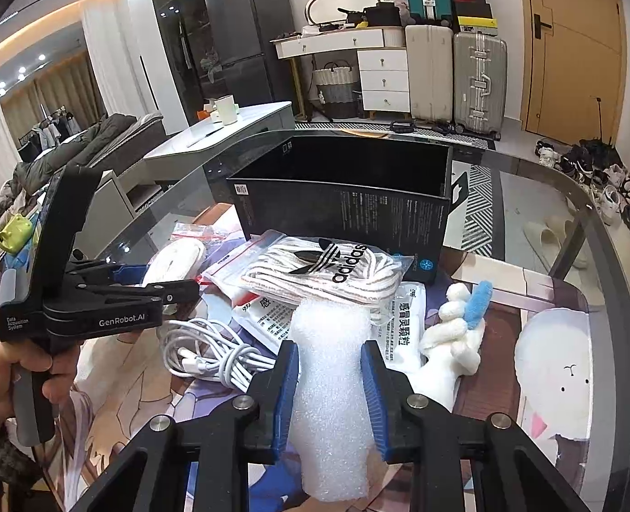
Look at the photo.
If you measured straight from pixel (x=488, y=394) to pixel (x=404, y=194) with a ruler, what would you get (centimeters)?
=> 13.7 cm
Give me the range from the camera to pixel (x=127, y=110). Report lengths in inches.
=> 101.4 in
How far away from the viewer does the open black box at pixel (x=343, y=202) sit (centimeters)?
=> 19.1 cm
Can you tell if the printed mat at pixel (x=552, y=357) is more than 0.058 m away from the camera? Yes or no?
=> yes
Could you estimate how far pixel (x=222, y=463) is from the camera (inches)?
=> 1.9 in
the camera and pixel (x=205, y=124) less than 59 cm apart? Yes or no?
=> no
